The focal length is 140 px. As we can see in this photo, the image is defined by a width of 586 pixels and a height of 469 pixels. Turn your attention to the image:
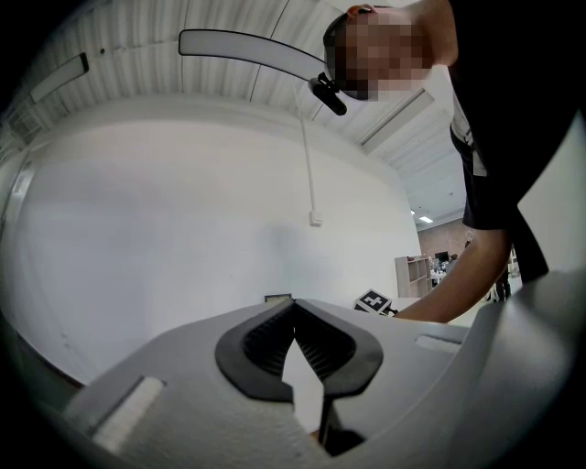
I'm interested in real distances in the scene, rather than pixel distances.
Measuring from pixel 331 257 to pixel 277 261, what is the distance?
424 mm

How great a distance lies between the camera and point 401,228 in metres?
1.694

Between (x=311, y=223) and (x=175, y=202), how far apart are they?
0.928 meters

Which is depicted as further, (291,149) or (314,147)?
(314,147)

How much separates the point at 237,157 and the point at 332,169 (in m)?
0.937

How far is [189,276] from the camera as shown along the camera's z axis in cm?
61.3

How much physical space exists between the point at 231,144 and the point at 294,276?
1.117m

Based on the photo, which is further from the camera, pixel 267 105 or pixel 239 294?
pixel 267 105

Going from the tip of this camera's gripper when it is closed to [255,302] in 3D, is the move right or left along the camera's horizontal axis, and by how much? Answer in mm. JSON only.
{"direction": "left", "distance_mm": 228}

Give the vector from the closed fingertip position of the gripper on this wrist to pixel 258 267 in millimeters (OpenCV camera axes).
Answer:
(-217, 149, 671)

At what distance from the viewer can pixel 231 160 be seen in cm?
90.4

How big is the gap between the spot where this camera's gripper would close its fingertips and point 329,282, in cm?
91.7

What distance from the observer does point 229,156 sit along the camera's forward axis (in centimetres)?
90.9

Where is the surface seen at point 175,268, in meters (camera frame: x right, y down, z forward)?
(-0.636, 0.195, 0.591)

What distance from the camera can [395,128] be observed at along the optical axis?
4.597 ft

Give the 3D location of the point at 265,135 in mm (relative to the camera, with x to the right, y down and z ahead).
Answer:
(-265, -913, 1121)

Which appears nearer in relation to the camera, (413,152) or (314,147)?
(314,147)

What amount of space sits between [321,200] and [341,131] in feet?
4.648

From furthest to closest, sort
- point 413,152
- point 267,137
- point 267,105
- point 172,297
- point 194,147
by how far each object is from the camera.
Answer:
point 413,152 > point 267,105 > point 267,137 > point 194,147 > point 172,297

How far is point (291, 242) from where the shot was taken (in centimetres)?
91.4

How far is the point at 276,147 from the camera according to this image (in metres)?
1.117

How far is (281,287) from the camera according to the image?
0.797 metres

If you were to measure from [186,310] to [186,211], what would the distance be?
0.561 metres

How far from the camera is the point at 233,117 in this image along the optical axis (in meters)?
1.041

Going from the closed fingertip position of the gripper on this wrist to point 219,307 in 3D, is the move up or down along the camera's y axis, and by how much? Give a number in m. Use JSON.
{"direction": "down", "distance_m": 0.345}

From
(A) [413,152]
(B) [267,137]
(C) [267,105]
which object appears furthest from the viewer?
(A) [413,152]

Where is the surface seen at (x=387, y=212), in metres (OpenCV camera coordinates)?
(1.237, -0.272, 1.617)
